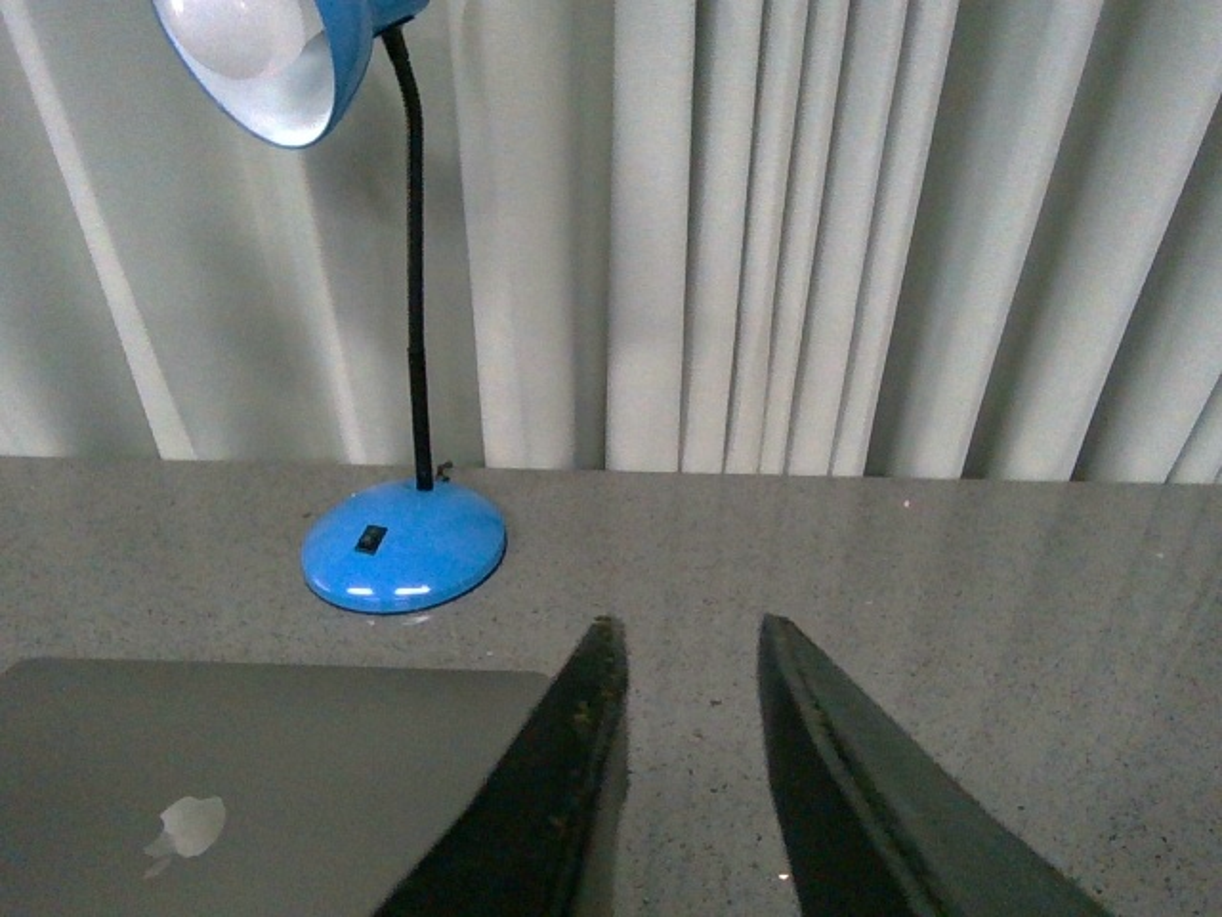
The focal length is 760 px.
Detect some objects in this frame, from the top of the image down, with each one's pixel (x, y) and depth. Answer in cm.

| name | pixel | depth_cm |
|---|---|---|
| blue desk lamp | [287, 71] | 34.9 |
| white curtain | [890, 237] | 50.9 |
| gray laptop | [161, 789] | 35.7 |

